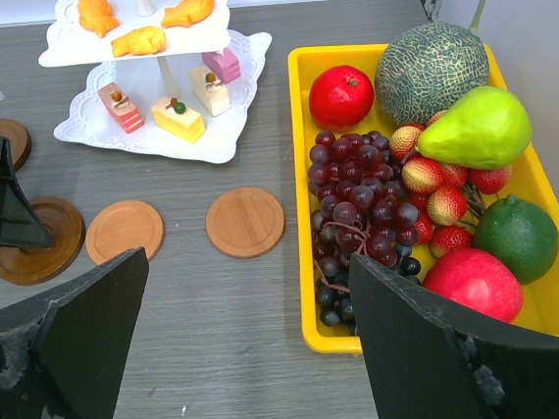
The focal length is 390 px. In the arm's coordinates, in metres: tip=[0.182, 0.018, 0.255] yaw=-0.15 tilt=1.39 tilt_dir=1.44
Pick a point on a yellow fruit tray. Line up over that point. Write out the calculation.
Yellow fruit tray: at (541, 314)
Going straight down, the gripper lands at: (273, 364)
Gap right in the image ≈ 0.258 m
Gap up in the image ≈ 0.042 m
Image right, in the arm's axes = (cos(yaw), sin(yaw)) = (cos(-0.15), sin(-0.15)) = (0.989, -0.149)
Image up, in the arm's axes = (-sin(yaw), cos(yaw)) = (0.149, 0.989)
Move = gap right × image right + gap up × image up = 0.258 × (0.989, -0.149) + 0.042 × (0.149, 0.989) = (0.261, 0.003) m
Target = tip + move = (0.182, 0.018) + (0.261, 0.003) = (0.443, 0.021) m
Length of the move = √(0.261² + 0.003²) = 0.261 m
Lined up before moving (within 0.02 m)? 0.261 ≥ 0.02, so no
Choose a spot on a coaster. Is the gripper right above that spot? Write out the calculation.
Coaster: at (245, 221)
Going straight down, the gripper lands at: (273, 364)
Gap right in the image ≈ -0.028 m
Gap up in the image ≈ 0.152 m
Image right, in the arm's axes = (cos(yaw), sin(yaw)) = (cos(-0.15), sin(-0.15)) = (0.989, -0.149)
Image up, in the arm's axes = (-sin(yaw), cos(yaw)) = (0.149, 0.989)
Move = gap right × image right + gap up × image up = -0.028 × (0.989, -0.149) + 0.152 × (0.149, 0.989) = (-0.005, 0.154) m
Target = tip + move = (0.182, 0.018) + (-0.005, 0.154) = (0.177, 0.172) m
Length of the move = √((-0.005)² + 0.154²) = 0.154 m
Lined up (within 0.02 m)? 0.154 ≥ 0.02, so no
